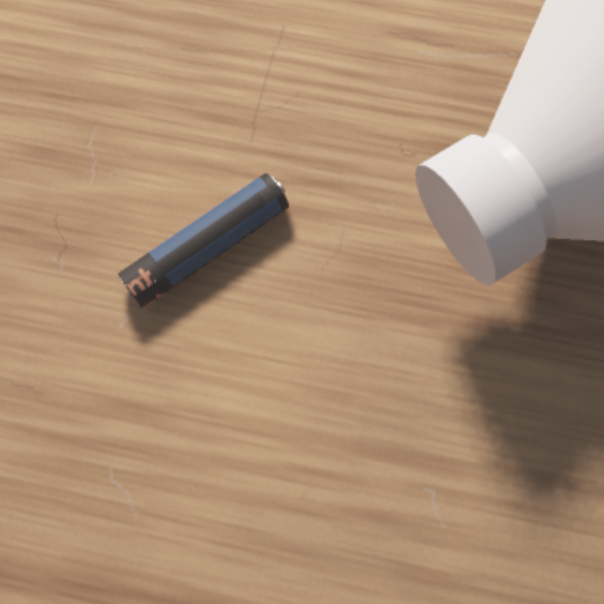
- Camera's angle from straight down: 19°
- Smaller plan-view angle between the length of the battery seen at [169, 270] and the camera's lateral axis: 36°
